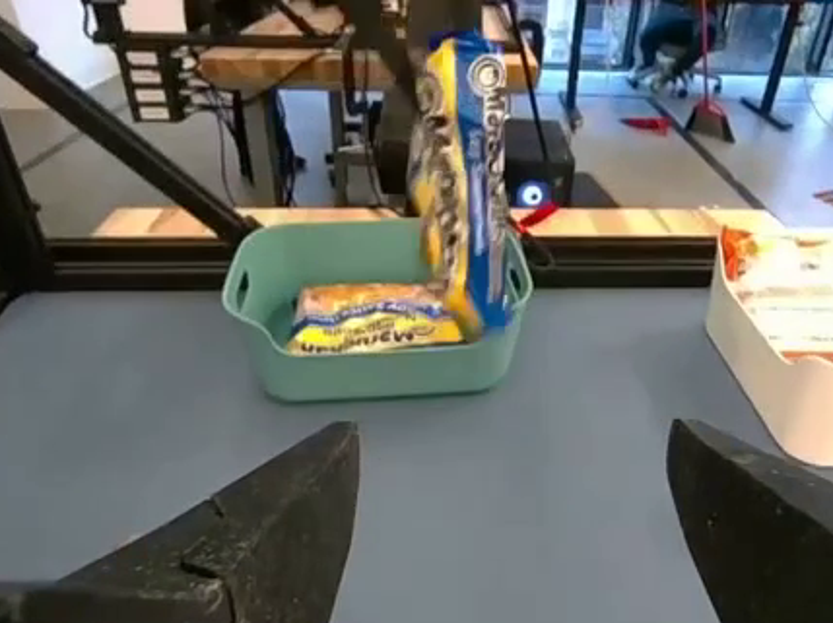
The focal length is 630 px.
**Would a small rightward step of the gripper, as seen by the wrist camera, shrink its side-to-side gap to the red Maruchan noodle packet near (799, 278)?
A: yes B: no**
A

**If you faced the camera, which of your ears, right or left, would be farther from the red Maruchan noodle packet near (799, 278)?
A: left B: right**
B

